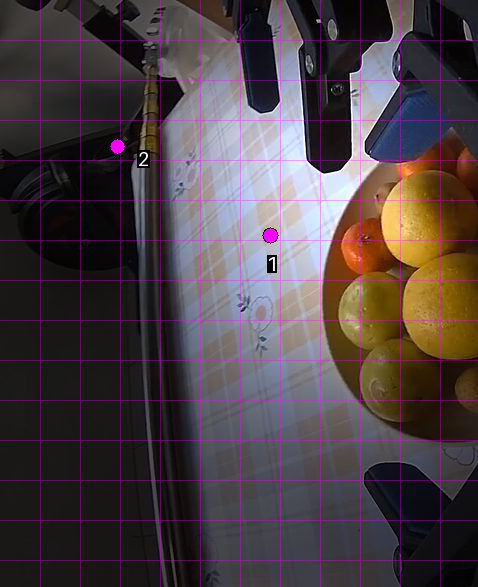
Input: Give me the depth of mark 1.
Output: 43 cm
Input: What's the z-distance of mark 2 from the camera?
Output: 99 cm
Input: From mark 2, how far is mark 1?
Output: 69 cm
